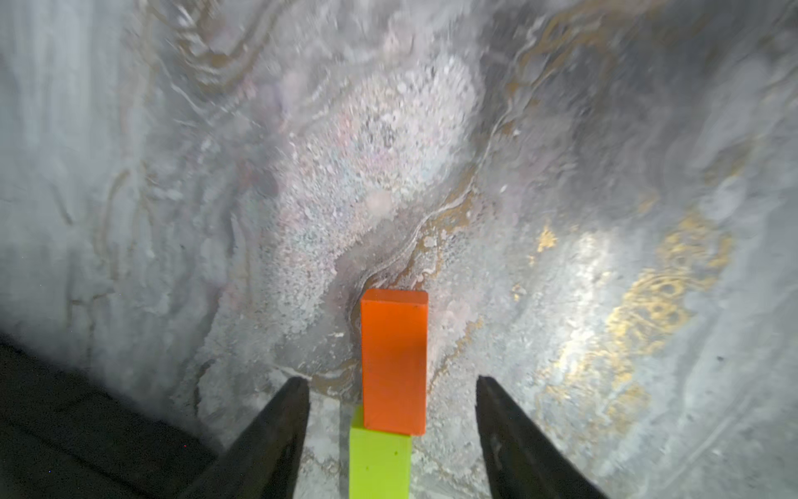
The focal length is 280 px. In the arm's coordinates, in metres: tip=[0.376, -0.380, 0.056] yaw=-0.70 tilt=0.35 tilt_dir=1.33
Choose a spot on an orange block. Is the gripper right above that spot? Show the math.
Orange block: at (394, 361)
Going straight down, the gripper lands at: (403, 349)
Gap right in the image ≈ -0.005 m
Gap up in the image ≈ -0.007 m
Image right, in the arm's axes = (cos(yaw), sin(yaw)) = (cos(-0.70), sin(-0.70)) = (0.765, -0.644)
Image up, in the arm's axes = (-sin(yaw), cos(yaw)) = (0.644, 0.765)
Move = gap right · image right + gap up · image up = -0.005 · (0.765, -0.644) + (-0.007) · (0.644, 0.765) = (-0.008, -0.002) m
New position = tip + move = (0.376, -0.380) + (-0.008, -0.002) = (0.368, -0.382) m
Length of the move = √((-0.008)² + (-0.002)²) = 0.008 m
Lined up (within 0.02 m)? 0.008 < 0.02, so yes
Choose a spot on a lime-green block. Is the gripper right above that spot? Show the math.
Lime-green block: at (379, 462)
Going straight down, the gripper lands at: (403, 349)
Gap right in the image ≈ -0.012 m
Gap up in the image ≈ -0.059 m
Image right, in the arm's axes = (cos(yaw), sin(yaw)) = (cos(-0.70), sin(-0.70)) = (0.765, -0.644)
Image up, in the arm's axes = (-sin(yaw), cos(yaw)) = (0.644, 0.765)
Move = gap right · image right + gap up · image up = -0.012 · (0.765, -0.644) + (-0.059) · (0.644, 0.765) = (-0.047, -0.037) m
New position = tip + move = (0.376, -0.380) + (-0.047, -0.037) = (0.329, -0.417) m
Length of the move = √((-0.047)² + (-0.037)²) = 0.060 m
Lined up (within 0.02 m)? 0.060 ≥ 0.02, so no
